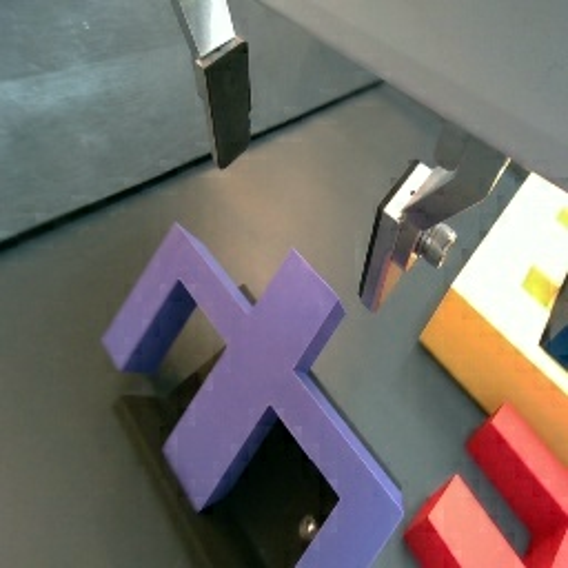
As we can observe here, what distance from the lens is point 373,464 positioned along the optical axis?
156 mm

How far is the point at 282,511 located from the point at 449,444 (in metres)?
0.13

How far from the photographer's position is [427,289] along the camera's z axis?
12.39 inches

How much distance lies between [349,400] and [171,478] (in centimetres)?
12.8

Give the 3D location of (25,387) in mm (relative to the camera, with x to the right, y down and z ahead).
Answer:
(-152, 47, 206)

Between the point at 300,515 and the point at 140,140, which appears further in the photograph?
the point at 140,140

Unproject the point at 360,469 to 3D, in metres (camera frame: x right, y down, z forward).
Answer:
(0.034, 0.058, 0.143)

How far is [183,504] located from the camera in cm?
15.8

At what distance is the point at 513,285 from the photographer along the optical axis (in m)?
0.25

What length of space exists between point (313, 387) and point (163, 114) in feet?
0.81

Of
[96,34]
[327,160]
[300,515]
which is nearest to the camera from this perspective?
[300,515]

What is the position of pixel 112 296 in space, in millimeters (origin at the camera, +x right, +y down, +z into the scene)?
(-120, 7, 249)

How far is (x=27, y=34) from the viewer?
0.26 m

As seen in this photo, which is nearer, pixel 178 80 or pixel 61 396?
pixel 61 396

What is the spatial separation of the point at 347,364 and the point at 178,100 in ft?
0.78

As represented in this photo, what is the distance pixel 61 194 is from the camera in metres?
0.27

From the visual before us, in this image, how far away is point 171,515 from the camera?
154 millimetres

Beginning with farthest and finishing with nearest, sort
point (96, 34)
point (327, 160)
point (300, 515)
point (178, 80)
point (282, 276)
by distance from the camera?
point (327, 160) → point (178, 80) → point (96, 34) → point (300, 515) → point (282, 276)

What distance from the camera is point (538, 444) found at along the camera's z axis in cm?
21.6

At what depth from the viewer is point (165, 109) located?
1.039ft

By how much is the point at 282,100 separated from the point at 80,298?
27.2cm

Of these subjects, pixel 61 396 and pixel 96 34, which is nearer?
pixel 61 396

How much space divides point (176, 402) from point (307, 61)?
0.35 metres
